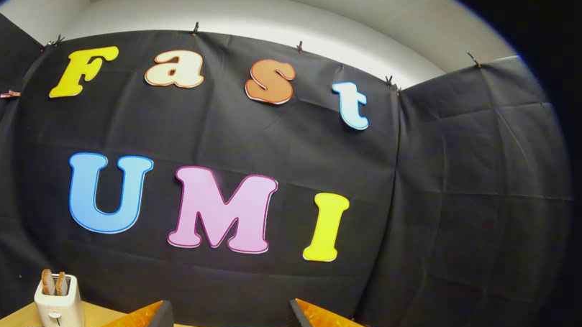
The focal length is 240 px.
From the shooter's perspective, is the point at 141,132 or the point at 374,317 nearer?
the point at 141,132

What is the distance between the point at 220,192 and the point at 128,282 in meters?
0.491

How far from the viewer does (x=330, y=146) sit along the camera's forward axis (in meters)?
0.961

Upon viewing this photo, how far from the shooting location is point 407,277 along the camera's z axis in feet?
2.668

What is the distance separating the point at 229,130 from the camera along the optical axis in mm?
808

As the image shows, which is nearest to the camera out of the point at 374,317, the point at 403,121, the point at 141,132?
the point at 141,132

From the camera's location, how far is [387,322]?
0.746m

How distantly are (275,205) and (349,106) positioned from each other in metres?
0.635

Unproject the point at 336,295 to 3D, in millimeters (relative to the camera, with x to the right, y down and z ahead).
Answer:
(229, 618, 851)

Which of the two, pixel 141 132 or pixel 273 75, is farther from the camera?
pixel 273 75

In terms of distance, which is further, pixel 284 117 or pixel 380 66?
pixel 380 66

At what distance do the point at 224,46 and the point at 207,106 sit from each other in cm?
36.1

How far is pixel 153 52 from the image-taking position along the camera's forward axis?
75.9 cm

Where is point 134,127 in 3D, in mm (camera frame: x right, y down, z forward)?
(-515, -169, 676)

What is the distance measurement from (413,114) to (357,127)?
0.392 m

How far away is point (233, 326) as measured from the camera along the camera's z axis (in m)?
0.647

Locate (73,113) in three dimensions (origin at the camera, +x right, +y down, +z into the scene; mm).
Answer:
(-763, -276, 585)

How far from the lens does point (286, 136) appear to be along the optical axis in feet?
2.924

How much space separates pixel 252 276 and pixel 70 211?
708mm

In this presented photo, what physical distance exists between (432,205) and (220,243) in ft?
2.904

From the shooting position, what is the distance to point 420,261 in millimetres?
808

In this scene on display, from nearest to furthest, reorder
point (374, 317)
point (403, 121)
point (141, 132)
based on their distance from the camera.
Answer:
1. point (141, 132)
2. point (374, 317)
3. point (403, 121)

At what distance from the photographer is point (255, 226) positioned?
0.770 meters
